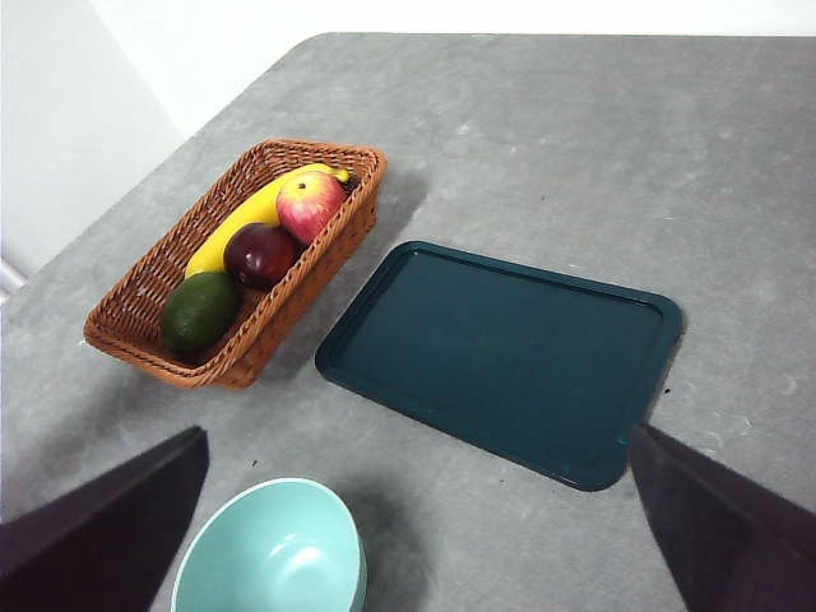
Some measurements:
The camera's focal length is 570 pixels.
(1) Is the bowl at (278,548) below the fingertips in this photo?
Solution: yes
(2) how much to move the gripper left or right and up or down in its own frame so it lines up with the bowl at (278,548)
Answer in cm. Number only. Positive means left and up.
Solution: [+9.5, -22.3]
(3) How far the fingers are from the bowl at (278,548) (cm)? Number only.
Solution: 31.4
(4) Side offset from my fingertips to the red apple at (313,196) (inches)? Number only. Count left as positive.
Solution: +3.9
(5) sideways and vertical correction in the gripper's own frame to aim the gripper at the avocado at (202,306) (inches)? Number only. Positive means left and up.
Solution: [+7.5, -4.5]
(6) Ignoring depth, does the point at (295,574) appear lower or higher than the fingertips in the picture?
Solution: lower
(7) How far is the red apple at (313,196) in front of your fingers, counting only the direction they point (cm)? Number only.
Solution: 43.3
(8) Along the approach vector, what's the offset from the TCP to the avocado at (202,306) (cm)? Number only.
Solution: 37.1
